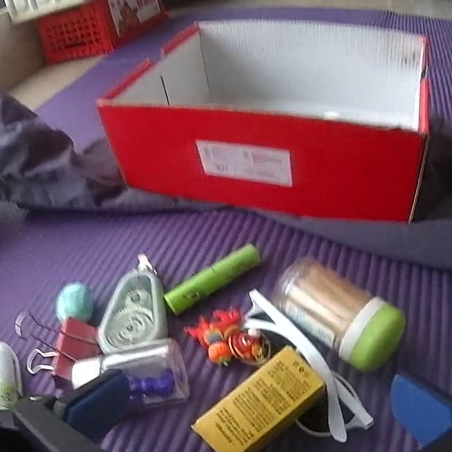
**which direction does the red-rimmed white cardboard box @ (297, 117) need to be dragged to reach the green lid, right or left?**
right

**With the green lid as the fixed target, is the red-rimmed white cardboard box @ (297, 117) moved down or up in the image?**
down

